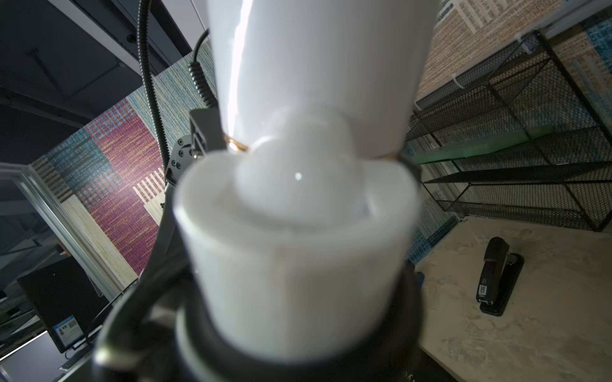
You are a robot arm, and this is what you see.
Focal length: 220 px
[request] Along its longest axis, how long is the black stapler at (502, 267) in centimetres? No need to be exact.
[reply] 15 centimetres
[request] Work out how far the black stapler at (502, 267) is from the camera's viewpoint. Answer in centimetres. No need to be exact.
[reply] 46 centimetres
